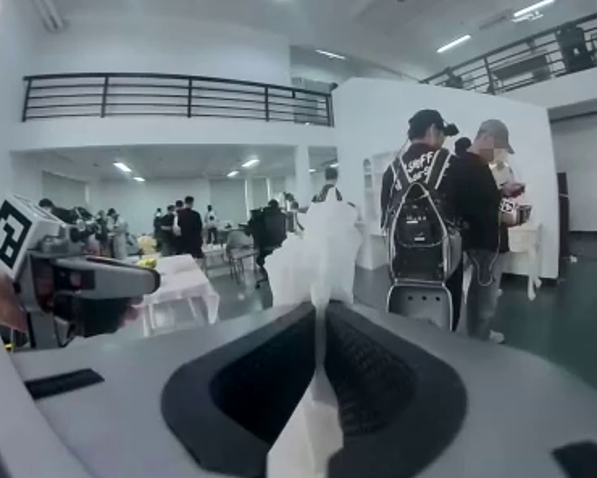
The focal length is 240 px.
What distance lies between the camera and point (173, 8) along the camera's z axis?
10.322ft

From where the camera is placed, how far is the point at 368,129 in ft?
12.538

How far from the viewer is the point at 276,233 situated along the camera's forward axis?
3.983m

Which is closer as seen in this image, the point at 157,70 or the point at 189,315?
the point at 189,315

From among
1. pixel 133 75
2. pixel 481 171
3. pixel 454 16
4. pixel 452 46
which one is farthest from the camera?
pixel 452 46

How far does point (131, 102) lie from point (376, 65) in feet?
19.698

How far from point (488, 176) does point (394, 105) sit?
2.773 m

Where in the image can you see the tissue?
[310, 244]

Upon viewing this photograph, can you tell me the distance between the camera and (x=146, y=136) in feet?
11.285

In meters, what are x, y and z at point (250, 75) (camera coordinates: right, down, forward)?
(-1.023, -3.153, 4.062)

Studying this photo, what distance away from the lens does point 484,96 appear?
213.8 cm

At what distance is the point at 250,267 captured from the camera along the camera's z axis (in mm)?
4635

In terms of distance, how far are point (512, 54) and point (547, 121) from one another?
2.535 m

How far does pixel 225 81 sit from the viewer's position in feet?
12.654

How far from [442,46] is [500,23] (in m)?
1.862

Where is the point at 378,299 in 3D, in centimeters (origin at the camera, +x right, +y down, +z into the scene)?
(95.7, 76.6, 293.2)

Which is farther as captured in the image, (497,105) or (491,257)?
(497,105)

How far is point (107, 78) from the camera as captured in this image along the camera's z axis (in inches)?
118.41
